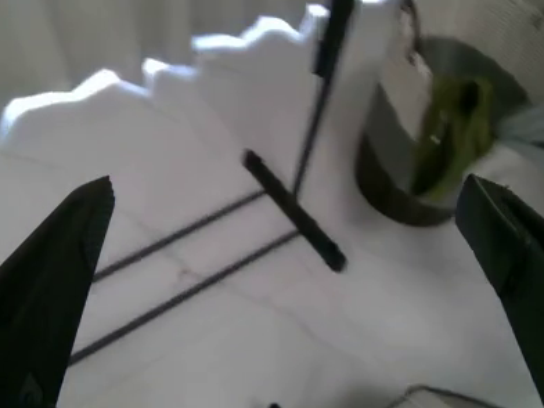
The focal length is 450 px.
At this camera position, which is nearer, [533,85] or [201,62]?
[533,85]

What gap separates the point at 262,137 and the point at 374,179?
1.164 ft

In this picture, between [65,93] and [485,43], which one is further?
[65,93]

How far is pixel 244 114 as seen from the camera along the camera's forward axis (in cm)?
133.7

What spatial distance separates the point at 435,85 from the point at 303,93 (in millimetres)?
684

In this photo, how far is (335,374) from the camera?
37.10 inches

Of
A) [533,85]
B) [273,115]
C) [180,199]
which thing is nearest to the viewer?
[533,85]

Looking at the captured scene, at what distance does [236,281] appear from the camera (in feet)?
3.392

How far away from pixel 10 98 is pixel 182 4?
1.757 ft

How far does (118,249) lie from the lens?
3.415 ft

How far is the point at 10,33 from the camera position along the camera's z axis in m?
1.060

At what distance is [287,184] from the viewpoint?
3.959ft

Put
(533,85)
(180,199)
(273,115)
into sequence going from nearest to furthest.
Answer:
1. (533,85)
2. (180,199)
3. (273,115)

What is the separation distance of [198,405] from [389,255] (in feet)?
1.861

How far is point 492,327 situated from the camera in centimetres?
104.6

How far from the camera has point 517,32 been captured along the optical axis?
1007 mm

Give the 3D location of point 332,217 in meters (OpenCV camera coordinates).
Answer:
(0.156, 0.035, 1.166)

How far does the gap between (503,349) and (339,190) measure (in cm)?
52.9

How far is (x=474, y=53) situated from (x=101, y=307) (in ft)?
3.511

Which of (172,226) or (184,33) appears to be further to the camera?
(184,33)

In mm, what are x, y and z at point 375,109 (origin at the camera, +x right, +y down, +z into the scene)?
(238, -217, 1043)

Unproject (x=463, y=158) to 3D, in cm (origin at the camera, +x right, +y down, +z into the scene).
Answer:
(31.6, -7.6, 75.7)

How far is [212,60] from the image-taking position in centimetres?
144.7
